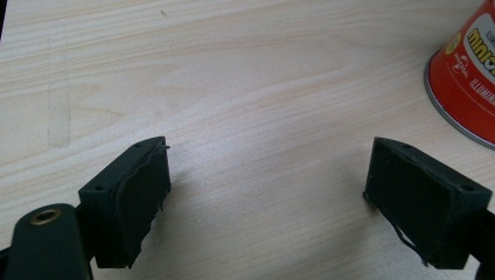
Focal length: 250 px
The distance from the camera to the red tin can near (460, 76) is 11.0 centimeters.
